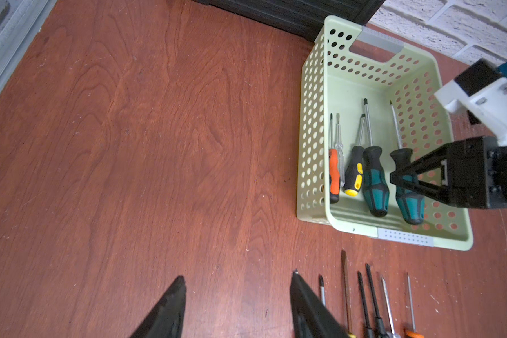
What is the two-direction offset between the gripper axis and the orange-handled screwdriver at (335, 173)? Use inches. 5.8 in right; 1.9 in down
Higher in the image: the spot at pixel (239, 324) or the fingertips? the fingertips
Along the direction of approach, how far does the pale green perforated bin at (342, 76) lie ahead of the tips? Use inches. 13.7 in
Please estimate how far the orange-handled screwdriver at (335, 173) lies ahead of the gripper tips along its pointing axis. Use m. 0.200 m
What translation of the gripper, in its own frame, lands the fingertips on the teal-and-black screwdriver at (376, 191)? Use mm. 210 mm right; 71 mm down; 186 mm forward
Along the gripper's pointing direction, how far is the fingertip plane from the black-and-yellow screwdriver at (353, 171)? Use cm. 20.7 cm
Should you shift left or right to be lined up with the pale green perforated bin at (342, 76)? right
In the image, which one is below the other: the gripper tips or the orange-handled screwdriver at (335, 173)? the gripper tips
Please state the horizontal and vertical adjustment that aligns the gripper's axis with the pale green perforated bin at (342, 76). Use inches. 7.9 in right; 3.0 in up
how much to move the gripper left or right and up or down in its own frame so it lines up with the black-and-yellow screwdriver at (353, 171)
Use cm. 18.0 cm right; 4.9 cm down
